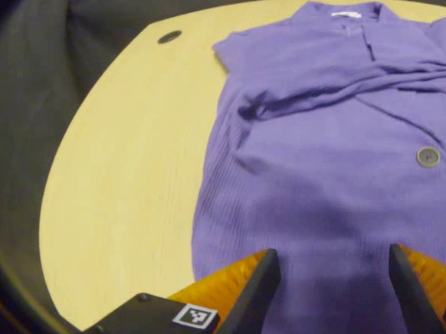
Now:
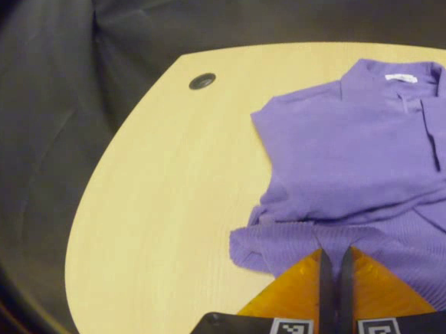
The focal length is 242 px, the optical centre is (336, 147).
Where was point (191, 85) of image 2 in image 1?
[160, 41]
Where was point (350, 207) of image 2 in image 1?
[293, 87]
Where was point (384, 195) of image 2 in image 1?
[323, 78]
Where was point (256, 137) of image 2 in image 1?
[215, 62]
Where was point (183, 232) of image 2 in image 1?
[149, 141]
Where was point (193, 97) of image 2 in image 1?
[160, 50]
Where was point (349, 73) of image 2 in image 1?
[299, 11]
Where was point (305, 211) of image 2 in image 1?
[255, 93]
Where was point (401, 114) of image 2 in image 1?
[343, 35]
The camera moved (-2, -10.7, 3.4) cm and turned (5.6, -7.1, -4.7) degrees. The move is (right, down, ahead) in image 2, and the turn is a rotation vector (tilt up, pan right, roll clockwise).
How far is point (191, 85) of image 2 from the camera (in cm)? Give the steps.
Match in image 1: (160, 41)
Lens distortion: too large to triangulate
Depth by eye: about 40.3 cm
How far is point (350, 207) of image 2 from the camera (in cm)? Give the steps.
Match in image 1: (293, 87)
Lens distortion: too large to triangulate
Depth by eye: about 20.8 cm
